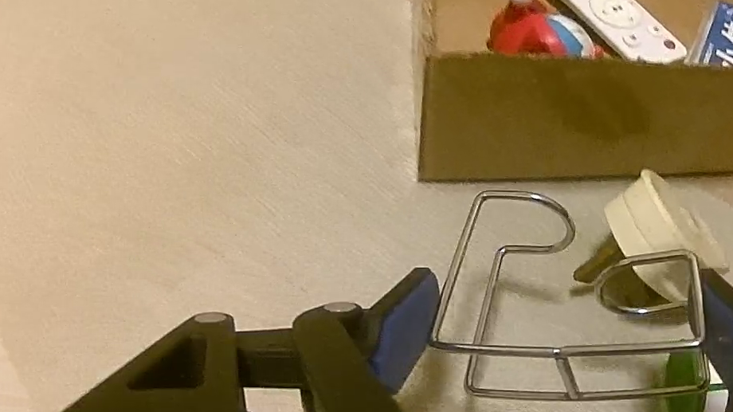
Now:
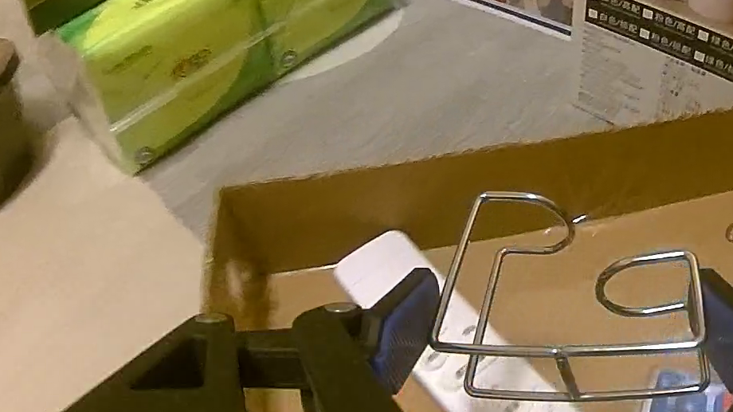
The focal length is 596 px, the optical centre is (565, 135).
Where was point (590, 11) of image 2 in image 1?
out of view
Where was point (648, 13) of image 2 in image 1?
out of view
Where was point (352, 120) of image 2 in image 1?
out of view
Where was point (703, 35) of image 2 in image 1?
out of view
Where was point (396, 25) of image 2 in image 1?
out of view
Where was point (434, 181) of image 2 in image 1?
out of view
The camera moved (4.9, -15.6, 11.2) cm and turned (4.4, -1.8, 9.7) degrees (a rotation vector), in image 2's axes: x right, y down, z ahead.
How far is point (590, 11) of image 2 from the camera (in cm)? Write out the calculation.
Match in image 1: out of view, so can't triangulate
Estimated depth ≈ 34.5 cm
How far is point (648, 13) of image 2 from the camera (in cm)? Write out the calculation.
Match in image 1: out of view, so can't triangulate
Estimated depth ≈ 32.0 cm
